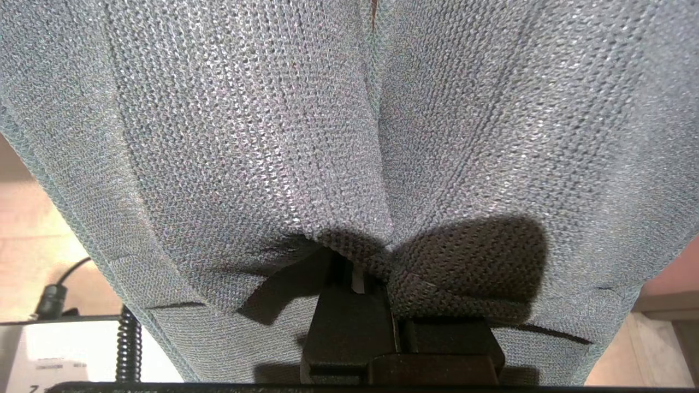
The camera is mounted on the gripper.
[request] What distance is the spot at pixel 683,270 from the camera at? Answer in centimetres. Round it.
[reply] 53 cm.
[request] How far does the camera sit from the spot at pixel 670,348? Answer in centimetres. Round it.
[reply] 59 cm.
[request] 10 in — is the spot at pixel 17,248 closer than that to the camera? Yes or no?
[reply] No.
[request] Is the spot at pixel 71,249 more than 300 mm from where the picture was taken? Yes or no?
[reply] Yes.
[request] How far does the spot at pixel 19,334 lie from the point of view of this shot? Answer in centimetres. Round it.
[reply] 39 cm.
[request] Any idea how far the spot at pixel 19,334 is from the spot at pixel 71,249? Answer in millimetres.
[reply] 333 mm.
